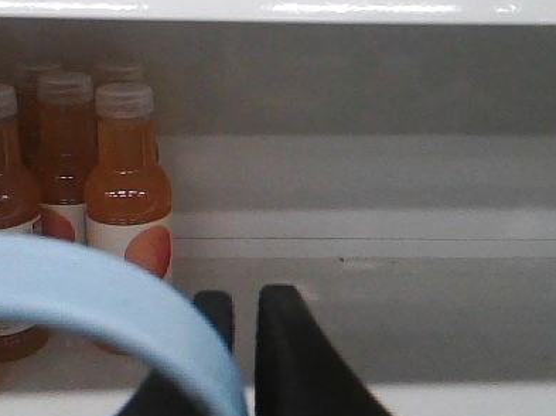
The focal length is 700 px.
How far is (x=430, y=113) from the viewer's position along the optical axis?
2.108 ft

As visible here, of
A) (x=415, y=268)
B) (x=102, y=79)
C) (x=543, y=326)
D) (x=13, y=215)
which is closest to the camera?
(x=13, y=215)

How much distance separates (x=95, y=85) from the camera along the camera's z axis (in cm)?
53.5

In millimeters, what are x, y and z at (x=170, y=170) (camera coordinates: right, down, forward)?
(-100, -35, 644)

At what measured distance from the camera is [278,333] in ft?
0.32

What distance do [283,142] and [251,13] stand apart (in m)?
0.39

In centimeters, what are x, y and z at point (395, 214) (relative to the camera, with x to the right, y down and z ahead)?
(11.3, 0.6, 67.7)

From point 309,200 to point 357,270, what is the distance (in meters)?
0.08

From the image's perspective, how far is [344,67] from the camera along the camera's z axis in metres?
0.62

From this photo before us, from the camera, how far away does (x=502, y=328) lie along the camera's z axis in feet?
1.92

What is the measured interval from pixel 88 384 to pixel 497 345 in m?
0.31

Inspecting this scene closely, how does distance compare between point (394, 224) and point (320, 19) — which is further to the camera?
point (394, 224)

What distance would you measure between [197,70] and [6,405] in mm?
312

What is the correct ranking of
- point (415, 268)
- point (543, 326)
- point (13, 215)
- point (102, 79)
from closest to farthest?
point (13, 215) < point (102, 79) < point (543, 326) < point (415, 268)

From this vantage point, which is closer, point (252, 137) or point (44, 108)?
point (44, 108)

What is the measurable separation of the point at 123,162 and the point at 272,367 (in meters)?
0.40

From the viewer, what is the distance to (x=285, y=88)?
2.048 feet

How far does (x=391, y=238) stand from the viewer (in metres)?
0.68

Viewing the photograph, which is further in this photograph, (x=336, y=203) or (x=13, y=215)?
(x=336, y=203)

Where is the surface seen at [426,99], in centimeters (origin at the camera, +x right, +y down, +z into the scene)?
(13.6, -9.9, 63.7)

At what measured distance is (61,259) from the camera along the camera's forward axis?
0.10 meters

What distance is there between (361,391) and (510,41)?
60.0 cm

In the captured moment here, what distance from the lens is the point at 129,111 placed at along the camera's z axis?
463mm
